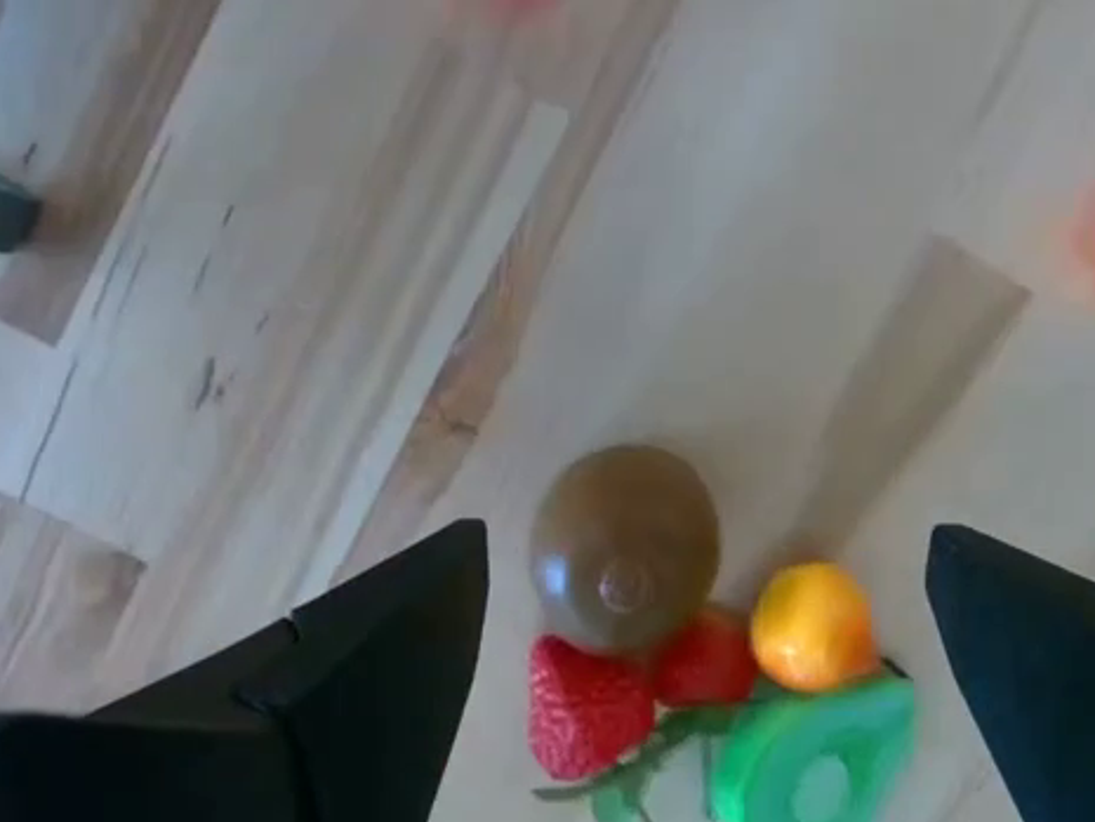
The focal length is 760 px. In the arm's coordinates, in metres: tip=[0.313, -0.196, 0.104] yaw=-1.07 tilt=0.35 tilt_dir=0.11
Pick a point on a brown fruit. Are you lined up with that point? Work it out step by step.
Brown fruit: pixel (627, 521)
Going straight down, the gripper lands at: (641, 502)
Gap right in the picture ≈ -0.003 m
Gap up in the picture ≈ -0.004 m
Picture right, in the arm's axes = (cos(yaw), sin(yaw)) = (cos(-1.07), sin(-1.07)) = (0.480, -0.877)
Picture up, in the arm's axes = (-sin(yaw), cos(yaw)) = (0.877, 0.480)
Move = gap right · picture right + gap up · picture up = -0.003 · (0.480, -0.877) + (-0.004) · (0.877, 0.480) = (-0.005, 0.001) m
Target = tip + move = (0.313, -0.196) + (-0.005, 0.001) = (0.308, -0.195) m
Length of the move = √((-0.005)² + 0.001²) = 0.005 m
Lined up (within 0.02 m)? 0.005 < 0.02, so yes
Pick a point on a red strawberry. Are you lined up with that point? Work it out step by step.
Red strawberry: pixel (592, 695)
Going straight down, the gripper lands at: (641, 502)
Gap right in the picture ≈ -0.012 m
Gap up in the picture ≈ -0.046 m
Picture right, in the arm's axes = (cos(yaw), sin(yaw)) = (cos(-1.07), sin(-1.07)) = (0.480, -0.877)
Picture up, in the arm's axes = (-sin(yaw), cos(yaw)) = (0.877, 0.480)
Move = gap right · picture right + gap up · picture up = -0.012 · (0.480, -0.877) + (-0.046) · (0.877, 0.480) = (-0.046, -0.012) m
Target = tip + move = (0.313, -0.196) + (-0.046, -0.012) = (0.267, -0.208) m
Length of the move = √((-0.046)² + (-0.012)²) = 0.048 m
Lined up (within 0.02 m)? 0.048 ≥ 0.02, so no
